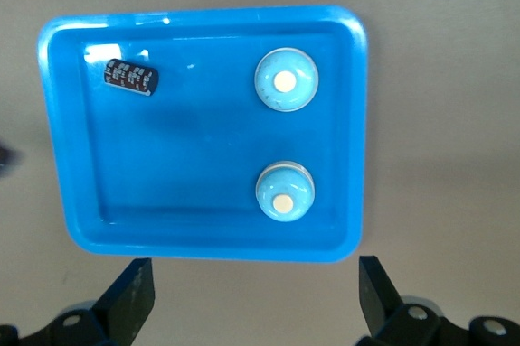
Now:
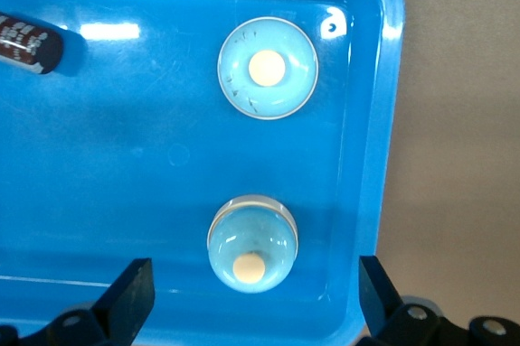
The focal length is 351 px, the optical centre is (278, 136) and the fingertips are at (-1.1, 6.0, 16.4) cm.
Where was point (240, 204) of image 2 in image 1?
[275, 166]
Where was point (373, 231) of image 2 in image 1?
[360, 182]
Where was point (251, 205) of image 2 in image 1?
[282, 166]
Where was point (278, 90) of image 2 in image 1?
[292, 93]
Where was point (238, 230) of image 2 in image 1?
[274, 182]
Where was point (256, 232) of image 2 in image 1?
[286, 183]
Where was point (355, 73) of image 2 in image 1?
[341, 79]
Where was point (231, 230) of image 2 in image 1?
[270, 182]
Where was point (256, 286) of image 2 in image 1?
[288, 216]
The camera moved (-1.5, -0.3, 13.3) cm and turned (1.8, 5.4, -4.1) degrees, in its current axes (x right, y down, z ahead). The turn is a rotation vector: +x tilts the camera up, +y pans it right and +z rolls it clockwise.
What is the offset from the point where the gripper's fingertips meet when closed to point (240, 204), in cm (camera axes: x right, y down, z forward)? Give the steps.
In image 1: (275, 166)
Lens distortion: small
Corrected for the turn = (275, 166) rotated by (-1.8, -5.4, 4.1) degrees = (239, 176)
Disparity in y = 176 - 204 = -28 px
Pixels from centre = 176 - 136 = 40 px
Depth = (focal length × move down - pixels from centre × move ahead) / disparity = (351 × (-0.3) - 40 × 13.3) / (-28) = (-105.3 - 532) / (-28) = -637.3 / (-28) = 22.8 cm
Right of the camera = (x - centre x) × depth / focal length = (240 - 278) × 22.8 / 351 = -2.5 cm
Down from the camera = (y - centre y) × depth / focal length = (204 - 136) × 22.8 / 351 = 4.4 cm
Offset = (right, down, depth) - fingertips = (-2.5, 4.4, 22.8) - (-1.1, 6.0, 16.4) = (-1.4, -1.6, 6.4) cm
Between the fingers? no
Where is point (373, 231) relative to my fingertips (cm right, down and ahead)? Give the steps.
In image 1: (360, 182)
Lens distortion: small
Corrected for the turn = (360, 182) rotated by (-1.8, -5.4, 4.1) degrees = (322, 197)
Disparity in x = 322 - 373 = -51 px
Pixels from centre = 322 - 278 = 44 px
Depth = (focal length × move right - pixels from centre × move ahead) / disparity = (351 × (-1.5) - 44 × 13.3) / (-51) = (-526.5 - 585.2) / (-51) = -1111.7 / (-51) = 21.8 cm
Right of the camera = (x - centre x) × depth / focal length = (373 - 278) × 21.8 / 351 = 5.9 cm
Down from the camera = (y - centre y) × depth / focal length = (231 - 136) × 21.8 / 351 = 5.9 cm
Offset = (right, down, depth) - fingertips = (5.9, 5.9, 21.8) - (-1.1, 6.0, 16.4) = (7.0, -0.1, 5.4) cm
Between the fingers? no
